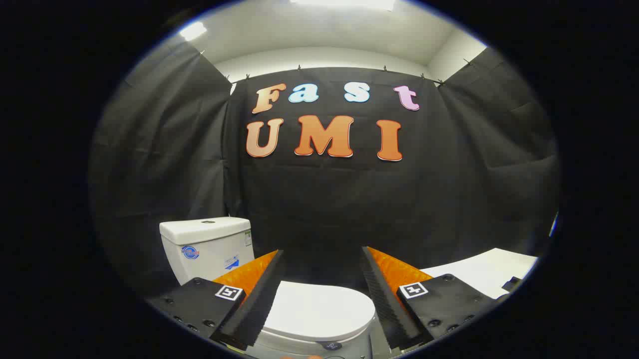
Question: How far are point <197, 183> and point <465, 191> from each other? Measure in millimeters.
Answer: 1914 mm

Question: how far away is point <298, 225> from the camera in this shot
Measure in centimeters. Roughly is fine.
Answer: 98 cm

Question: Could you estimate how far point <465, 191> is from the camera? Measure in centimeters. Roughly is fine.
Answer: 82 cm

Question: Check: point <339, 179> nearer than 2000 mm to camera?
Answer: Yes

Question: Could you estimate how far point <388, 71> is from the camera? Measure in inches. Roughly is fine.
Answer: 39 in

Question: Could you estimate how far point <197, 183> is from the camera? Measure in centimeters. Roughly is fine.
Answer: 95 cm

